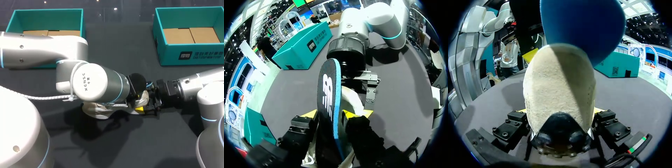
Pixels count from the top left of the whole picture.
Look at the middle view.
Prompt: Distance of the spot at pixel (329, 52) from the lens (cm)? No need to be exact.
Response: 11 centimeters.

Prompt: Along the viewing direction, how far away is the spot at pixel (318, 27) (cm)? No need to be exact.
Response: 34 centimeters.

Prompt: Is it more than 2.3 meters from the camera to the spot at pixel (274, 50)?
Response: No.

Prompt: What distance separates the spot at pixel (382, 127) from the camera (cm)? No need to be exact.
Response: 13 centimeters.

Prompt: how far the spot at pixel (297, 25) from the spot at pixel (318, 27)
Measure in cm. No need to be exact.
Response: 607 centimeters.

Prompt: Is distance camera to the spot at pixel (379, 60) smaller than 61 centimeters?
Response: Yes.

